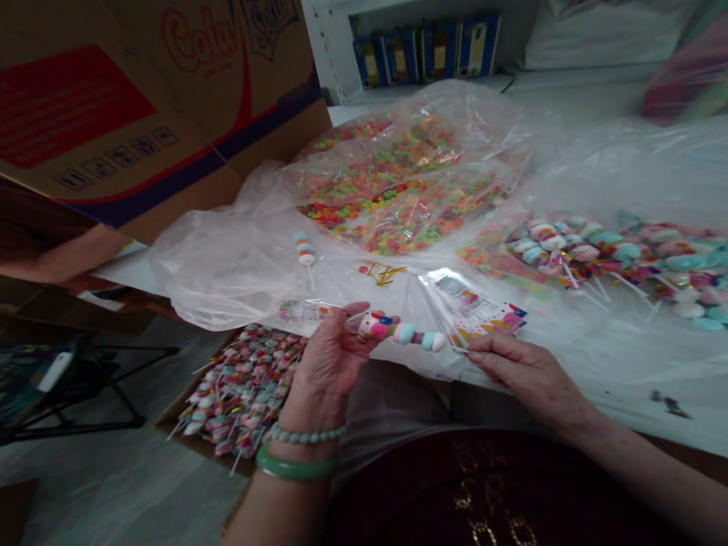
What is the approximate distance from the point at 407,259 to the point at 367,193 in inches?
9.95

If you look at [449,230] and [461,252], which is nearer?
[461,252]

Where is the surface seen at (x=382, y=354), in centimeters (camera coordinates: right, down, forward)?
(2.4, 13.6, 30.4)

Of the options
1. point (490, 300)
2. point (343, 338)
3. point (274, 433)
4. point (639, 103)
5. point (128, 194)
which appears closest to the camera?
point (274, 433)

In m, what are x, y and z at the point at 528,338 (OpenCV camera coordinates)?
(0.208, 0.109, 0.292)

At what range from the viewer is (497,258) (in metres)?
0.370

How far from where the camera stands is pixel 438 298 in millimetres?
364

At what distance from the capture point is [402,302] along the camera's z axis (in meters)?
0.350

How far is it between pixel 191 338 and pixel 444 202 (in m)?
1.408

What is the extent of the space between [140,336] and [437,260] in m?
1.543

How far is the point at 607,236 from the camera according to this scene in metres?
0.303

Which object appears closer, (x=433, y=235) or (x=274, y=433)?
(x=274, y=433)

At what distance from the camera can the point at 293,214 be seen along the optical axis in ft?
1.725

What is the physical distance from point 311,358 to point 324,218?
0.388 m

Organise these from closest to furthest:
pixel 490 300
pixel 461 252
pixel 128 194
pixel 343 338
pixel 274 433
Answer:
pixel 274 433, pixel 343 338, pixel 490 300, pixel 461 252, pixel 128 194

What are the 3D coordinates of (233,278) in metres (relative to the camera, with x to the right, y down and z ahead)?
(-0.202, 0.012, 0.400)

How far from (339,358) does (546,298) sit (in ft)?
0.970

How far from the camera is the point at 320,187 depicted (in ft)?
1.844

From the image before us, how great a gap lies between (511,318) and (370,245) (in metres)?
0.273

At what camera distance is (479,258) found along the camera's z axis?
1.244 ft

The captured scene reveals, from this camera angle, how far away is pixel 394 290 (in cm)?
37.6

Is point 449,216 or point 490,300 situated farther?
point 449,216

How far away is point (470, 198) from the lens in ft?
1.466
